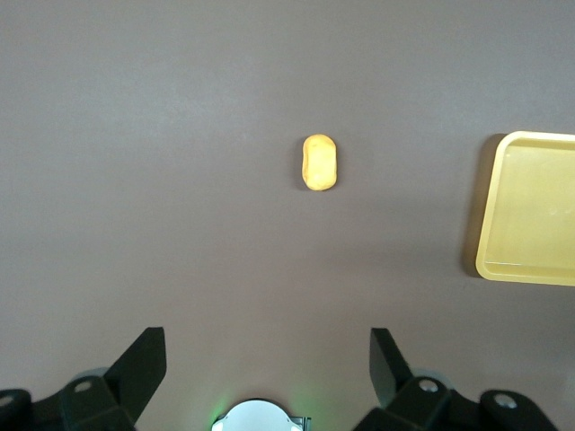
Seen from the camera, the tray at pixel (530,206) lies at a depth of 23.7 inches.
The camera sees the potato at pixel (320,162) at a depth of 21.8 inches.
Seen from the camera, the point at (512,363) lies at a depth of 25.9 inches.
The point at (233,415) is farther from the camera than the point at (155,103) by 3.9 inches.
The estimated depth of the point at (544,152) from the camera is 23.0 inches.
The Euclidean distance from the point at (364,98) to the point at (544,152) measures 12.6 inches.
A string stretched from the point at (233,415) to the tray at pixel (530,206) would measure 26.8 inches.
